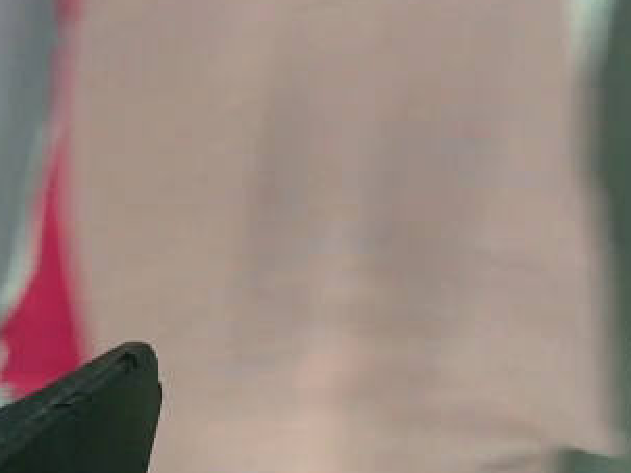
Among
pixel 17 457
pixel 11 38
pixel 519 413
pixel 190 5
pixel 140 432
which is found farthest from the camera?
pixel 11 38

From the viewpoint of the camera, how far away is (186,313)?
0.989 feet

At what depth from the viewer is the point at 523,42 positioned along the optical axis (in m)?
0.283

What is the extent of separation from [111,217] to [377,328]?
0.362 feet

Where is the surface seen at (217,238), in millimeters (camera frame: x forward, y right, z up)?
(305, -36, -1)

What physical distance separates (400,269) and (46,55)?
245mm

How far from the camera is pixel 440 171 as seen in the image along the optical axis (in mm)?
289

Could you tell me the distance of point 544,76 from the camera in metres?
0.281

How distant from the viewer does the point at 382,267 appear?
0.292m

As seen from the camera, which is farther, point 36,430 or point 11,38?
point 11,38

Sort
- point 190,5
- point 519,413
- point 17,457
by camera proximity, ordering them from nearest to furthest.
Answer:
point 17,457, point 519,413, point 190,5

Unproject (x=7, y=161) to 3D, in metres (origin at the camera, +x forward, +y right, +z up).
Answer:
(0.431, -0.157, 0.038)

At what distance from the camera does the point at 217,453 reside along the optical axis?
0.926 feet

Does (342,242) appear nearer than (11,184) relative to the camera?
Yes

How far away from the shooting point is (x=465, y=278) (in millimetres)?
285

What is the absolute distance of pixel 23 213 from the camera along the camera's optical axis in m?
0.437

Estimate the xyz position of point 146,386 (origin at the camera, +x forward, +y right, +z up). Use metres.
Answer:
(0.145, -0.029, -0.026)

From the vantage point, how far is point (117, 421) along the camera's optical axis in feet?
0.428

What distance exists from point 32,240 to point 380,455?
0.600 feet

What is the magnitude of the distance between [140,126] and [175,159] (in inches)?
0.77

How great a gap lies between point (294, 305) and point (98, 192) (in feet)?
0.291

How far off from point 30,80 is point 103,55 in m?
0.126

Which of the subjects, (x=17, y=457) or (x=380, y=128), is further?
(x=380, y=128)
